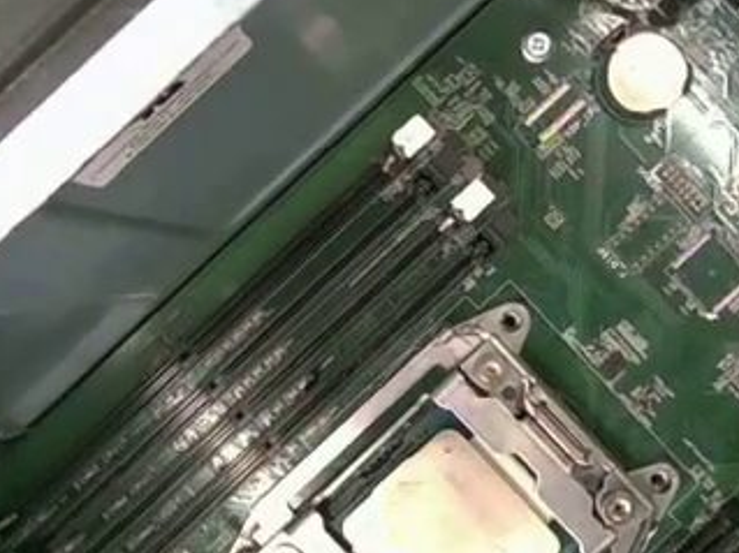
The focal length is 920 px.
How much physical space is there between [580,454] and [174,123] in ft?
0.451

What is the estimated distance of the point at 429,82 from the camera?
23.2 centimetres

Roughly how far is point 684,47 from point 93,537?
194mm

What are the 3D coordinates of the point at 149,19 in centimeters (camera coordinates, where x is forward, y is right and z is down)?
(8.5, -2.0, -2.4)

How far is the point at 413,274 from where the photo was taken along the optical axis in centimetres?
23.1

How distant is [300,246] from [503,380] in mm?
60

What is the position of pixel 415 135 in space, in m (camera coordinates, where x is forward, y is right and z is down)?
(0.214, 0.011, -0.033)

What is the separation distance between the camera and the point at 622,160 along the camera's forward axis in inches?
9.05

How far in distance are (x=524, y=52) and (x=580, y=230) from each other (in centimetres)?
4.7

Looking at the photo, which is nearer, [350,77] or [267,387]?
[350,77]

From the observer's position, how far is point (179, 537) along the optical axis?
233 mm

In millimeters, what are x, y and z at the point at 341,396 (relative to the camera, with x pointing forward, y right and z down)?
(232, -7, 30)

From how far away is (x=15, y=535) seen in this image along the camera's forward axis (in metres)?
0.232

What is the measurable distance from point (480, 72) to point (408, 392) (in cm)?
8.2

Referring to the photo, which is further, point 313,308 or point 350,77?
point 313,308

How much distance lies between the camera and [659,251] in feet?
0.753

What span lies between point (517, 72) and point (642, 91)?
31 mm

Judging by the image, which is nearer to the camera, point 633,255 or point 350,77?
point 350,77

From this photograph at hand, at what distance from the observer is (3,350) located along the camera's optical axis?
0.171 meters

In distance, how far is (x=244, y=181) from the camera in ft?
0.667

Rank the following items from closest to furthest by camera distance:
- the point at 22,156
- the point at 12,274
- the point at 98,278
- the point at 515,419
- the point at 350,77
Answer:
1. the point at 22,156
2. the point at 12,274
3. the point at 98,278
4. the point at 350,77
5. the point at 515,419

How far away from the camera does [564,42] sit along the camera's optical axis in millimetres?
230

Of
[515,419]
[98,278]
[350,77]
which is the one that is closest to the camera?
[98,278]
